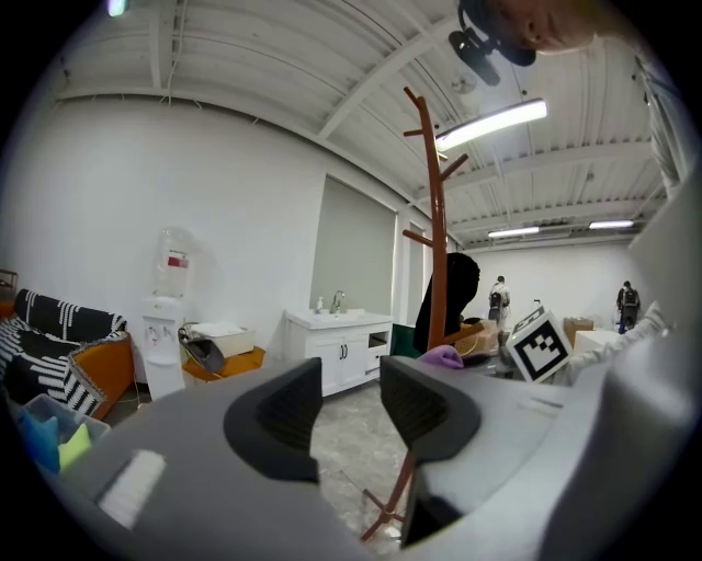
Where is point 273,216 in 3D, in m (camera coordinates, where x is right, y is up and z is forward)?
(-0.737, 0.573, 1.386)

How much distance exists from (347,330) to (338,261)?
850 mm

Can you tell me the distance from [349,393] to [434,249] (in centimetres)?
160.5

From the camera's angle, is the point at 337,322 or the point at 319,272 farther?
the point at 319,272

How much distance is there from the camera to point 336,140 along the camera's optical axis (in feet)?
5.152

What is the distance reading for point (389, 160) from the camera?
1.936 metres

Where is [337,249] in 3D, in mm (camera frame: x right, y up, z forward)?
(-185, 332, 1856)

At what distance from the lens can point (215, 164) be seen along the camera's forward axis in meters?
1.014

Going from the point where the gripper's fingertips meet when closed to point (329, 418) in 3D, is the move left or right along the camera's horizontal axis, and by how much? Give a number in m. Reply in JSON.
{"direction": "left", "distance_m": 0.194}

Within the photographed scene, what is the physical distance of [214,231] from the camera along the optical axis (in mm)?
1061

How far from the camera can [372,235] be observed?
226.6cm

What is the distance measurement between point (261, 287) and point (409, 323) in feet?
7.909

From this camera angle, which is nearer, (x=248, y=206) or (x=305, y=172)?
(x=248, y=206)

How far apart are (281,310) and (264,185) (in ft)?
3.873

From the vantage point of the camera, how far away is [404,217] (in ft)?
8.725

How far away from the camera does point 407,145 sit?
5.324 ft

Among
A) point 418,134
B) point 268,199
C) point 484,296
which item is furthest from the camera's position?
point 484,296

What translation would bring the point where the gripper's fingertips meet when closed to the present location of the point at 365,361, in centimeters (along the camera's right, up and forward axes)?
(10.4, -70.5, 130.0)

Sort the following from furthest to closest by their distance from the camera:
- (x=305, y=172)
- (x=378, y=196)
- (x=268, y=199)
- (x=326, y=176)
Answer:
1. (x=378, y=196)
2. (x=326, y=176)
3. (x=305, y=172)
4. (x=268, y=199)

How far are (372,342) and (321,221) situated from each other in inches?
55.05

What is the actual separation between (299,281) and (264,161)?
1246mm

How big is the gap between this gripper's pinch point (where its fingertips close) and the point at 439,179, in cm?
43.2

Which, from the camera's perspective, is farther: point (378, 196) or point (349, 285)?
point (378, 196)

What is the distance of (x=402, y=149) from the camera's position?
1.717m

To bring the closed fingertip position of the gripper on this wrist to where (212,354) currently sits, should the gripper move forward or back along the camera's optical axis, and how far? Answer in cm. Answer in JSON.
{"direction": "forward", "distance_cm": 52.9}

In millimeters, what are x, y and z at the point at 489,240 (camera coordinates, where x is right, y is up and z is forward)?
(3522, 979, 3507)

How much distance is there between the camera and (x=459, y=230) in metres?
3.348
